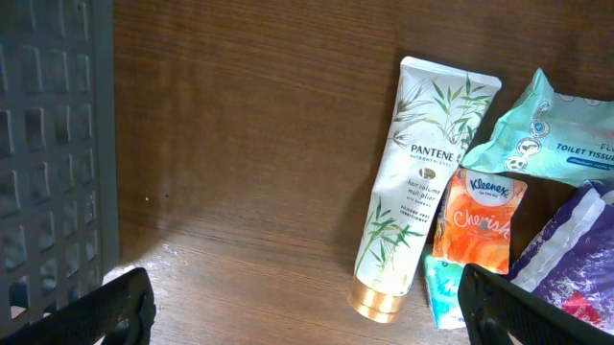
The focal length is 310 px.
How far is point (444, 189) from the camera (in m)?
0.256
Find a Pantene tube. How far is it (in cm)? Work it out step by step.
Location: (444, 94)
Opposite edges: (392, 321), (452, 68)
Apparent size = √((452 − 392)² + (321 − 68)²) = 260 px
True size ≈ 21.3 cm
Depth = focal length × true size / apparent size = 310 × 21.3 / 260 = 25.4 cm
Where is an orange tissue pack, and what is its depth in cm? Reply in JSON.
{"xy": [483, 196], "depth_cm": 24.0}
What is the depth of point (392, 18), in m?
0.245
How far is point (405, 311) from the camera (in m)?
0.307
